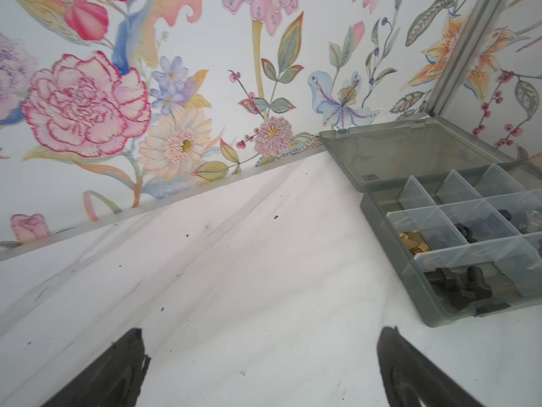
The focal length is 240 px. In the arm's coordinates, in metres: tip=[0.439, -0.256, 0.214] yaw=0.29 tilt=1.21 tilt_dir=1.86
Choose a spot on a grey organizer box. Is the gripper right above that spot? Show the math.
Grey organizer box: at (433, 179)
Spot straight below the gripper: (261, 402)
Offset right in the picture ≈ 0.282 m
Offset up in the picture ≈ 0.266 m
Picture right, in the arm's axes = (cos(yaw), sin(yaw)) = (cos(0.29), sin(0.29)) = (0.958, 0.286)
Picture up, in the arm's axes = (-sin(yaw), cos(yaw)) = (-0.286, 0.958)
Move = offset right · picture right + offset up · picture up = 0.282 · (0.958, 0.286) + 0.266 · (-0.286, 0.958) = (0.194, 0.335) m
New position = tip + move = (0.439, -0.256) + (0.194, 0.335) = (0.633, 0.079) m
Length of the move = √(0.194² + 0.335²) = 0.387 m
Lined up (within 0.02 m)? 0.387 ≥ 0.02, so no
